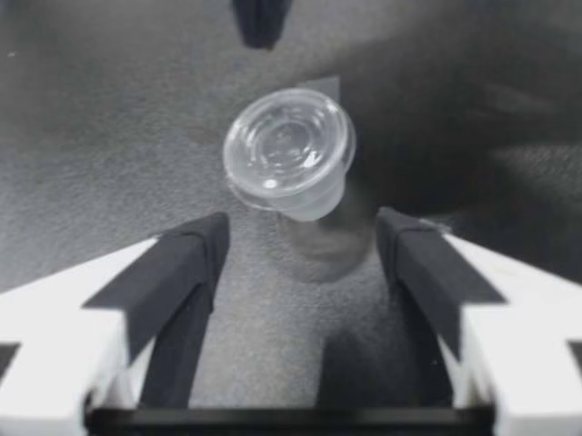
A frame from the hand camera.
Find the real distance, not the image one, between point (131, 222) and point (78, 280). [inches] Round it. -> about 6 in
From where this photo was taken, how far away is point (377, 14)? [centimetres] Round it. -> about 25 cm
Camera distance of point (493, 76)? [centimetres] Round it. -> about 22 cm
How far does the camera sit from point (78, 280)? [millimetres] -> about 81 mm
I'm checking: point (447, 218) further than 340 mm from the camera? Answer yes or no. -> no
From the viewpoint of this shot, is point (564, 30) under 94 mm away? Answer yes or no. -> no
